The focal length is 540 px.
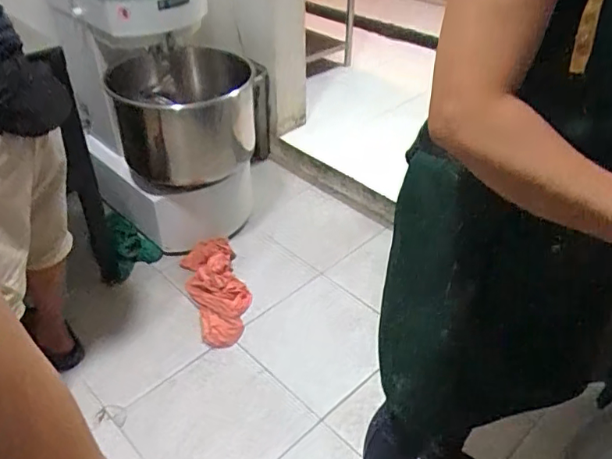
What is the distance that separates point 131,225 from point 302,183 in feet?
2.31

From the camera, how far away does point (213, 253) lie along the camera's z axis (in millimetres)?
1812

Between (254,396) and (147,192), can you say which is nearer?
(254,396)

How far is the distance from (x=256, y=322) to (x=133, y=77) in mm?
997

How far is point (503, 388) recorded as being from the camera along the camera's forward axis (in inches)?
35.30

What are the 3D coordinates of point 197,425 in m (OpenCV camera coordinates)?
(-0.288, 0.519, 1.435)

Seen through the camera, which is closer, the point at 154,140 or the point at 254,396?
the point at 254,396

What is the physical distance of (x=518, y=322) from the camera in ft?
2.67

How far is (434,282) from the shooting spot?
79.4 centimetres

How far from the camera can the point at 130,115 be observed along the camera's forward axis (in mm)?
1785

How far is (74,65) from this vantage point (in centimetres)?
181.6

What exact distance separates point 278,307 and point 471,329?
37.76 inches

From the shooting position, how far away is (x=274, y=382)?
151.7 centimetres

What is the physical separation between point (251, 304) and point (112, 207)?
0.69 metres

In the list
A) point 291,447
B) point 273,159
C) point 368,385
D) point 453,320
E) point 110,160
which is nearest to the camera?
point 453,320

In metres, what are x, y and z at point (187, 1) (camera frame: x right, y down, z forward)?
(-0.374, -0.719, 1.717)

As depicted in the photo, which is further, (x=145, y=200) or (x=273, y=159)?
(x=273, y=159)

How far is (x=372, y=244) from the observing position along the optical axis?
72.68 inches

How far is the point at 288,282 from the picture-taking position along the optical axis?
5.913 feet

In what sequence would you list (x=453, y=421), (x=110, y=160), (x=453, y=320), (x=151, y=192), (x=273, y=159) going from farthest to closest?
1. (x=273, y=159)
2. (x=110, y=160)
3. (x=151, y=192)
4. (x=453, y=421)
5. (x=453, y=320)

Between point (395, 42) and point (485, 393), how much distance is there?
2.19m

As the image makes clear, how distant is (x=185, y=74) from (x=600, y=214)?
65.86 inches

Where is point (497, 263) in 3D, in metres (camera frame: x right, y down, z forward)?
(0.245, 0.043, 0.694)
